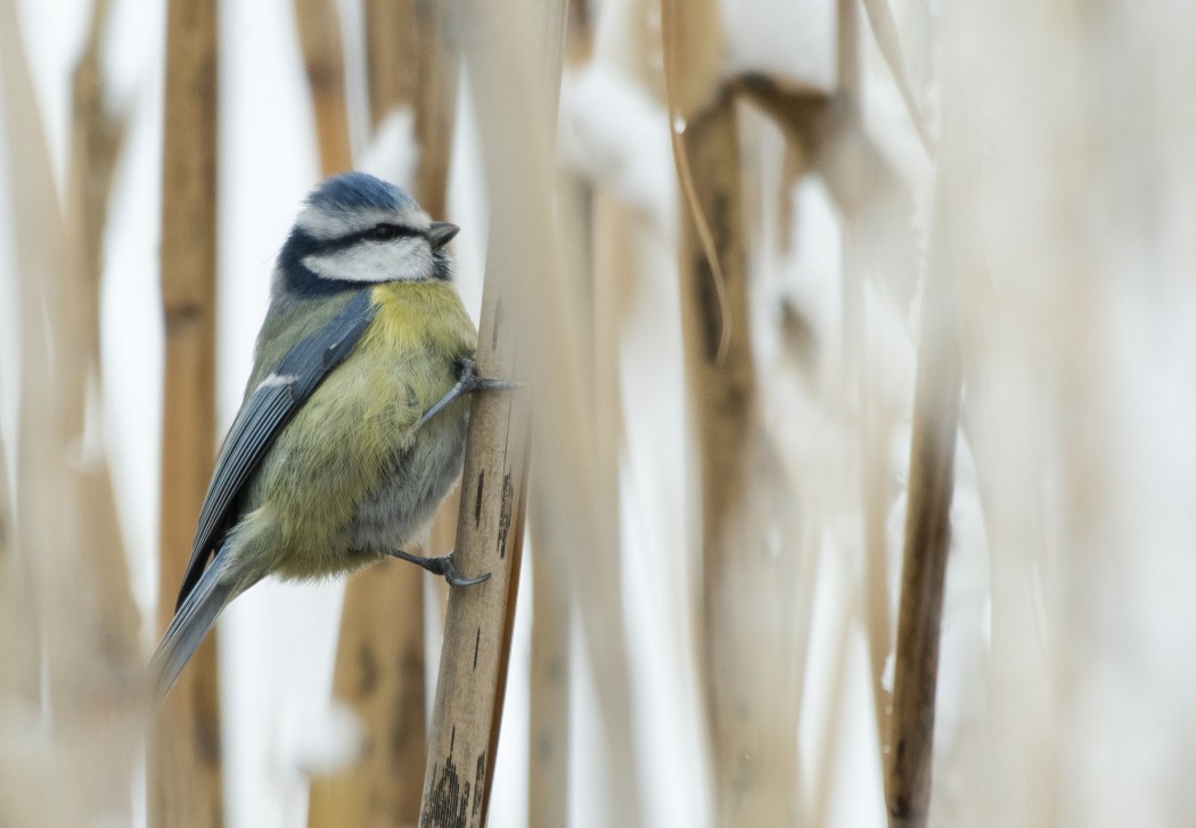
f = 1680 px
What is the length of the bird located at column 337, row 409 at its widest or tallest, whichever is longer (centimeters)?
10.5 cm.
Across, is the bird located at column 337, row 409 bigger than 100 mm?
No.
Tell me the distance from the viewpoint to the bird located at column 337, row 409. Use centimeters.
32.1 cm.
